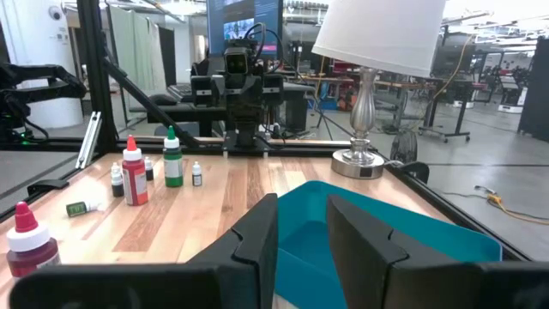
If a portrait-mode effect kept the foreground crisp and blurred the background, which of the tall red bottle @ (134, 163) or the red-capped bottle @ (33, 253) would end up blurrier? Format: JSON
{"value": "the tall red bottle"}
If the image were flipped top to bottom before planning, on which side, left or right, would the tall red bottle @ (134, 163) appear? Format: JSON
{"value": "left"}
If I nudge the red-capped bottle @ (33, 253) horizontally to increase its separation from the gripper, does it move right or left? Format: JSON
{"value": "left"}
